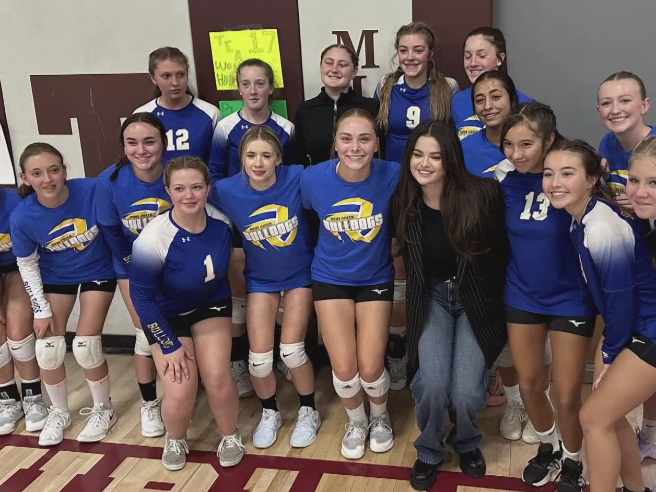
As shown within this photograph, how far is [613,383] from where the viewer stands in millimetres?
1966

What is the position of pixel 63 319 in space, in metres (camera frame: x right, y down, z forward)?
(-1.15, 0.32, 3.07)

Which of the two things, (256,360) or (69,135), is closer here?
(256,360)

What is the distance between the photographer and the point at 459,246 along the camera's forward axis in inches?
91.5

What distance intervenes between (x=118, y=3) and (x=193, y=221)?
140 cm

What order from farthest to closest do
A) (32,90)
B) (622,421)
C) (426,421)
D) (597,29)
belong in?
(32,90) → (597,29) → (426,421) → (622,421)

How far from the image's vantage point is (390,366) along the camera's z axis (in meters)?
3.18

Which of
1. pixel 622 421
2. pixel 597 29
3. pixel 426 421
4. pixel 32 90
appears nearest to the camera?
pixel 622 421

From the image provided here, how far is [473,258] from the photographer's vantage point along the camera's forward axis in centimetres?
232

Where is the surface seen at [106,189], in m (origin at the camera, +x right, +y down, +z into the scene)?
(-0.91, -0.24, 2.88)

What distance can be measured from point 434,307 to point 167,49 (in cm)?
164

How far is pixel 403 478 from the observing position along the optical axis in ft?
8.42

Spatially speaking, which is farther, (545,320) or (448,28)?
(448,28)

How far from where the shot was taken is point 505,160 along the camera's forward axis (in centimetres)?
235

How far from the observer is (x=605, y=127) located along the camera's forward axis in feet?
10.2

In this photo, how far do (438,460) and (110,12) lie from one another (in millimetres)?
2566

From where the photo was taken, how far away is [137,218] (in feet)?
9.40

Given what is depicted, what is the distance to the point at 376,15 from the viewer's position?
3.07 m

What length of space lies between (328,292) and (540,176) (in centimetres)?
94

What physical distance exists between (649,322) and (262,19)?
7.24ft

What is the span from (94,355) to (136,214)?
2.10 feet

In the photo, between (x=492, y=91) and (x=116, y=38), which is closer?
(x=492, y=91)

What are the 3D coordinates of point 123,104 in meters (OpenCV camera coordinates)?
(-1.02, -0.71, 3.47)
